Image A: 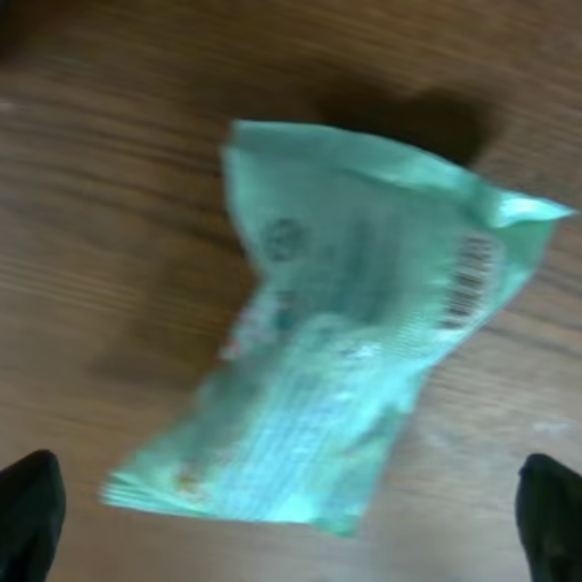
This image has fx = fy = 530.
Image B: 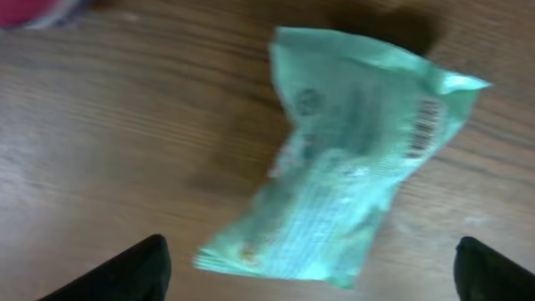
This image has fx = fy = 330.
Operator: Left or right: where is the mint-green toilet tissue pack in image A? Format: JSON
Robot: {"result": "right"}
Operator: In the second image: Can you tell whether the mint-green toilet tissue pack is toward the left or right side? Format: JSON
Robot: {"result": "right"}
